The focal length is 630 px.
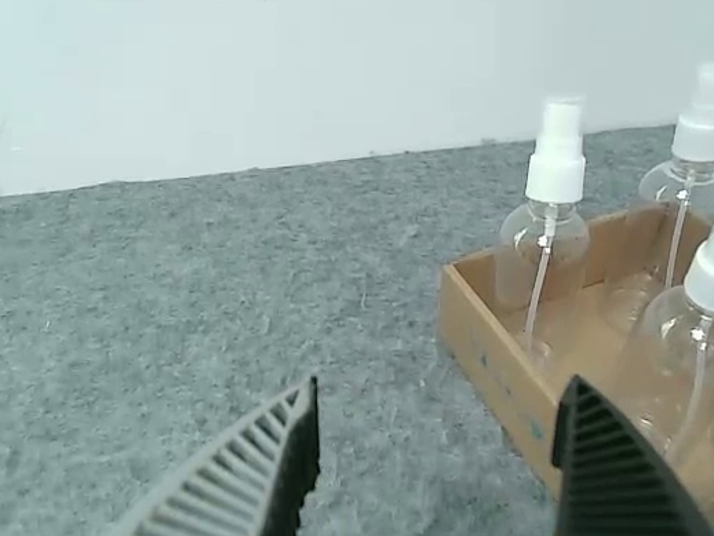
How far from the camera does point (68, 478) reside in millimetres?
251

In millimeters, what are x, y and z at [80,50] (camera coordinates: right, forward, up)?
(-193, 452, 152)

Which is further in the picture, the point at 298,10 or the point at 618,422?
the point at 298,10

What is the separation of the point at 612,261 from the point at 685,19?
0.299 meters

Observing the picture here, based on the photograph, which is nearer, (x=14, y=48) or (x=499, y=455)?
(x=499, y=455)

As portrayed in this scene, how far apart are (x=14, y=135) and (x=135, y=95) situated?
0.092 metres

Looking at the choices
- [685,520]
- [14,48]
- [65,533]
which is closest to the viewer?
[685,520]

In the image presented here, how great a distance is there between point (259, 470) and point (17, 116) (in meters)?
0.461

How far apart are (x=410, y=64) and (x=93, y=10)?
0.228 m

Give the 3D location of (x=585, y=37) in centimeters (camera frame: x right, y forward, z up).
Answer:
(18.7, 51.5, 18.8)

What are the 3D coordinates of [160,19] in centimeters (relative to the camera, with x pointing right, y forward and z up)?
(-13.6, 44.7, 17.2)

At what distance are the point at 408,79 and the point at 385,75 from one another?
0.020 m

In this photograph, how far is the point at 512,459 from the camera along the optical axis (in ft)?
0.870

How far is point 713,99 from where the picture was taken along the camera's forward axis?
298 mm

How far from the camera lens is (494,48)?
0.504 metres

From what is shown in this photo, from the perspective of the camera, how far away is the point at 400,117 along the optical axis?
1.715 ft

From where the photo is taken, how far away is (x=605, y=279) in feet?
1.149

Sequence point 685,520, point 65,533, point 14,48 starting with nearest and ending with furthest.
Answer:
1. point 685,520
2. point 65,533
3. point 14,48

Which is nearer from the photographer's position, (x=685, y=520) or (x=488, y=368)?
(x=685, y=520)

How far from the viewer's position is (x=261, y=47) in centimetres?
46.9

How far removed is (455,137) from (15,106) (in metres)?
0.339

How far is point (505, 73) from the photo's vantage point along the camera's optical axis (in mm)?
517

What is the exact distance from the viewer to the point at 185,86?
18.78 inches
